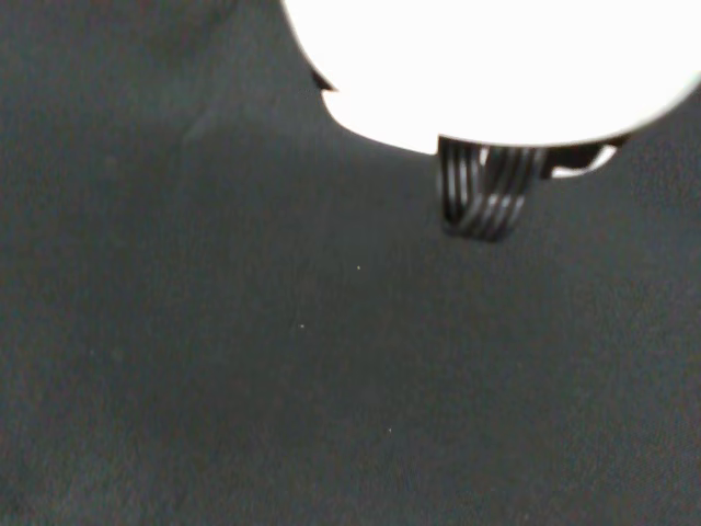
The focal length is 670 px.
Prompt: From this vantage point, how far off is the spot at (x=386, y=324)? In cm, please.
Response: 23 centimeters.

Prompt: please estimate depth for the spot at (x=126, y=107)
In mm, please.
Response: 249 millimeters.

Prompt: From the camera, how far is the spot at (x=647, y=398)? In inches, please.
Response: 9 inches.

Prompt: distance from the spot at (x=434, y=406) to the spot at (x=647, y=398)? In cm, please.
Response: 7 centimeters.

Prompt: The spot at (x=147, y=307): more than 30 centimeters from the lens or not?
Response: No.

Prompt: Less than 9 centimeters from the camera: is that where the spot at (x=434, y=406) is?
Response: No.

